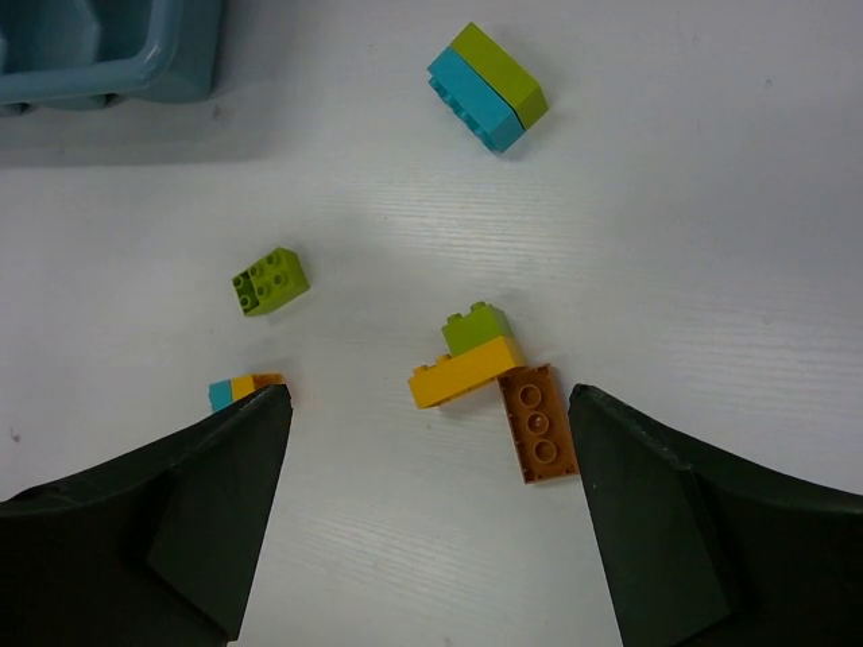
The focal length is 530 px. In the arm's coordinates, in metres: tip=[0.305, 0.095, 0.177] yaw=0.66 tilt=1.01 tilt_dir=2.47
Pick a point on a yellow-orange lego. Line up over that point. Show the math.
Yellow-orange lego: at (456, 376)
Going straight down, the gripper lands at: (538, 387)
Gap right in the image ≈ -0.043 m
Gap up in the image ≈ 0.007 m
Image right, in the arm's axes = (cos(yaw), sin(yaw)) = (cos(0.66), sin(0.66)) = (0.790, 0.613)
Image up, in the arm's axes = (-sin(yaw), cos(yaw)) = (-0.613, 0.790)
Move = gap right × image right + gap up × image up = -0.043 × (0.790, 0.613) + 0.007 × (-0.613, 0.790) = (-0.038, -0.021) m
Goal = tip + move = (0.305, 0.095) + (-0.038, -0.021) = (0.267, 0.074) m
Length of the move = √((-0.038)² + (-0.021)²) = 0.043 m
Lined up to begin with (within 0.02 m)? 0.043 ≥ 0.02, so no
